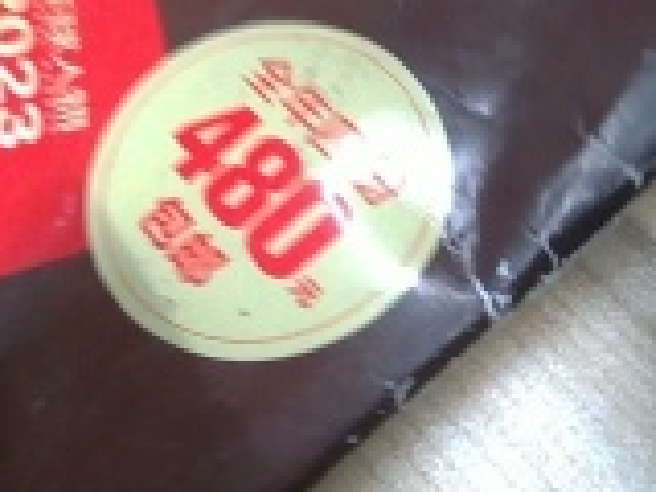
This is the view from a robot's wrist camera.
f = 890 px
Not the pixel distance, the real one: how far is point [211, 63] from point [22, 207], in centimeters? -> It comes to 2.7 cm.
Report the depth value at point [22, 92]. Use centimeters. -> Approximately 10.2 cm.
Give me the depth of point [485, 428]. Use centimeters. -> The camera is 10.8 cm from point [485, 428].
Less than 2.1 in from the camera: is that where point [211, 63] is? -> No.
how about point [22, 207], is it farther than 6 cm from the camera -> Yes.
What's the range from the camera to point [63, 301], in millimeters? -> Close to 95 mm.
